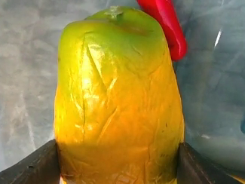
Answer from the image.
The real-world distance between the orange-yellow mango near [117, 121] and the surface at [54, 78] is approximately 11 centimetres.
The real-world distance between the surface at [212, 145] and the surface at [191, 84] is approximately 4 centimetres.
The real-world distance between the surface at [29, 68] and the surface at [78, 79] is approximately 11 centimetres.
The real-world distance between the surface at [4, 173] and the surface at [185, 37] is approximately 11 centimetres.
Given the orange-yellow mango near [117, 121] and the surface at [212, 145], the farther one from the lens is the surface at [212, 145].
